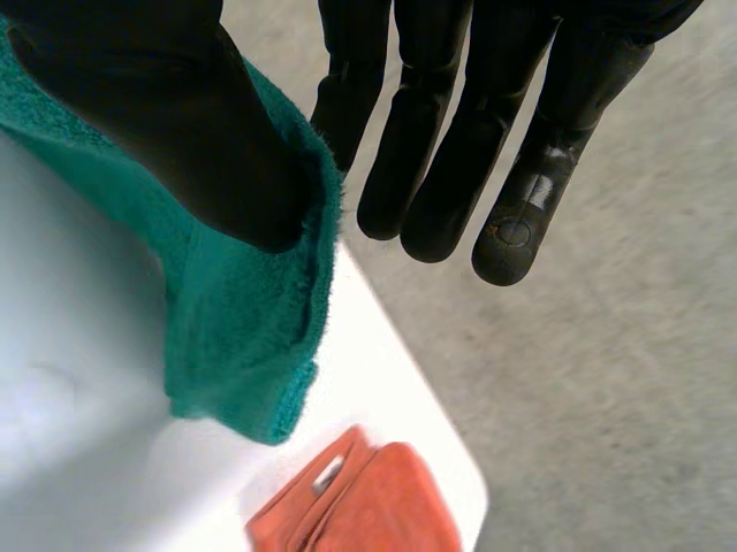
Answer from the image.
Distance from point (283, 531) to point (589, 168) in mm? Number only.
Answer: 566
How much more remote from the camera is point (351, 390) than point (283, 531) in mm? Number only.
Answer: 208
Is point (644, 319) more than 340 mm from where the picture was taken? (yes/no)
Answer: Yes.
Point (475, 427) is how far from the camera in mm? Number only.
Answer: 739
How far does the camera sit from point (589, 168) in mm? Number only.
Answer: 609
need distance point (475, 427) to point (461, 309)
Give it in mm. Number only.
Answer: 196
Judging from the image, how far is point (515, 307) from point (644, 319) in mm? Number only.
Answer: 168
